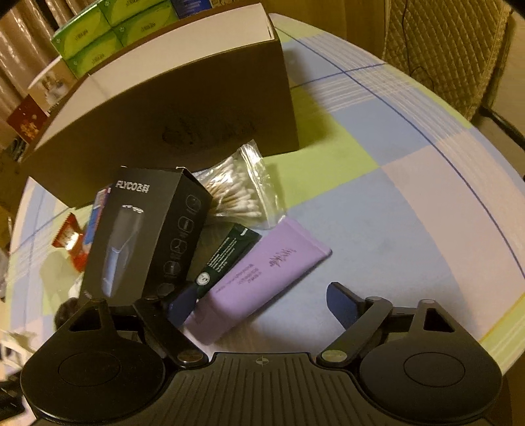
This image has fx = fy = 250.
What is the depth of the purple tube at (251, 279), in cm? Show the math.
Real size ≈ 3.5 cm
Opposite edges: (239, 262), (268, 301)
Apparent size = √((268 − 239)² + (301 − 262)²) = 49 px
Depth = focal length × real size / apparent size = 250 × 3.5 / 49 = 17.9 cm
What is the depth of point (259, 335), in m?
0.16
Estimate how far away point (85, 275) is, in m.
0.16
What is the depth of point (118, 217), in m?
0.16
